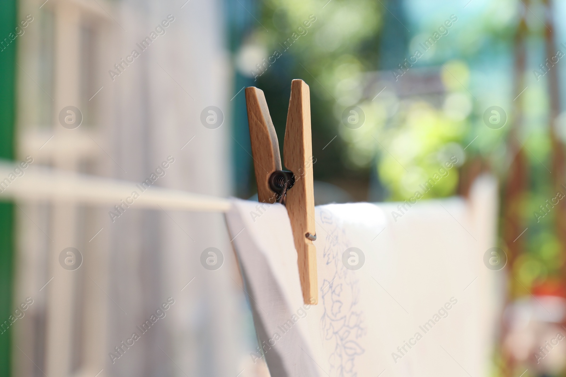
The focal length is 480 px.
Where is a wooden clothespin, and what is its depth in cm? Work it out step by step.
Location: (291, 178)
Endpoints: (263, 91), (313, 303)
Span in the image = √((313 − 263)² + (303 − 91)²) = 218 px
Real span ≈ 7.0 cm
Depth = focal length × real span / span in the image = 480 × 7.0 / 218 = 15.4 cm
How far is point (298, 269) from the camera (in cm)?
15.7
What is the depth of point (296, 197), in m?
0.156
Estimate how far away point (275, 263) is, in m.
0.148
